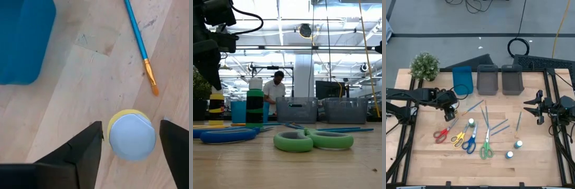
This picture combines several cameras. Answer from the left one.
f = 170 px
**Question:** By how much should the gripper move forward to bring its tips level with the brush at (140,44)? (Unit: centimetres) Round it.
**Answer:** Around 11 centimetres

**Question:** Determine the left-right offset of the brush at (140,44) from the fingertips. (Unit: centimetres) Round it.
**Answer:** 2 centimetres right

